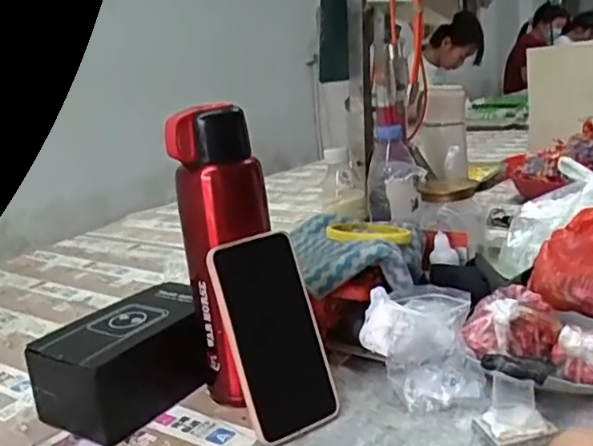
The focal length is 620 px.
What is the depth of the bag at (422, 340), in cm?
56.4
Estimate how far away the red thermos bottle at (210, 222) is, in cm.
55.2
